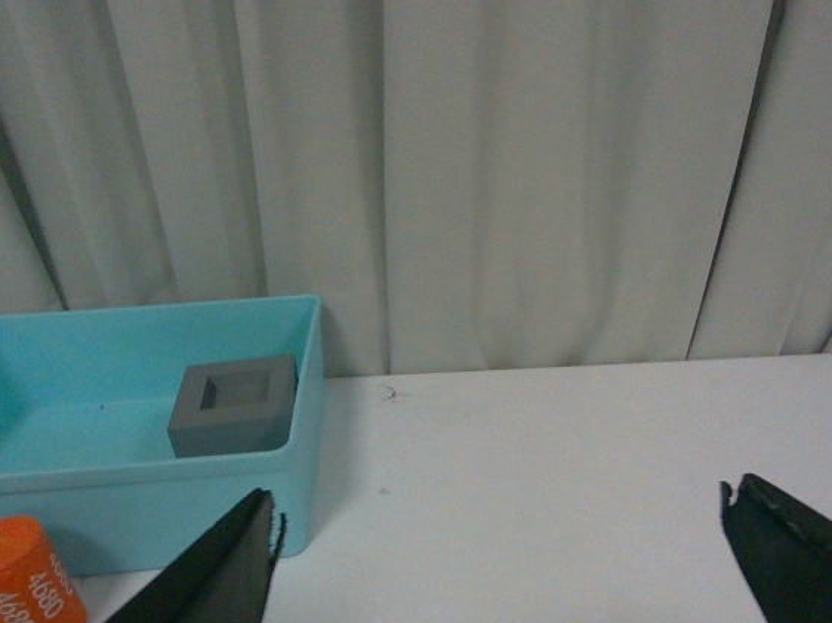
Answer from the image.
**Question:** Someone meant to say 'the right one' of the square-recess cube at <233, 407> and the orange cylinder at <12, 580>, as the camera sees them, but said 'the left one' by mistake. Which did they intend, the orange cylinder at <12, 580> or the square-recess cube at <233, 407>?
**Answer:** the square-recess cube

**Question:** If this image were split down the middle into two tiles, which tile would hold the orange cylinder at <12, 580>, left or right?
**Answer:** left

